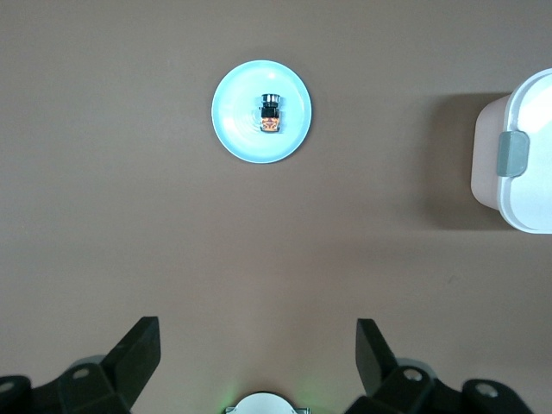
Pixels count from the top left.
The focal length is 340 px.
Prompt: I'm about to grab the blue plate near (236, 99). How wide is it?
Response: about 185 mm

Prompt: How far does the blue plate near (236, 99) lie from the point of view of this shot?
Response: about 623 mm

